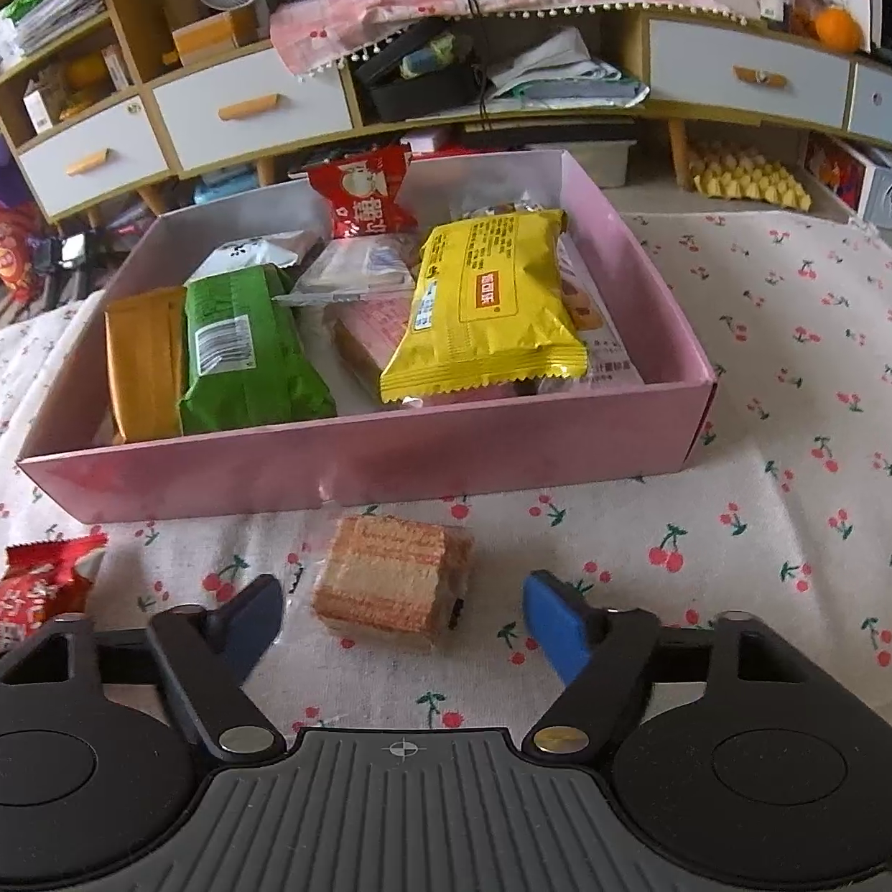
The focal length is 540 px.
From this photo, how wide is the wafer pack? Report lengths in cm. 4.2
For my depth test, please say which of the wafer pack and the gold packet is the farther object. gold packet
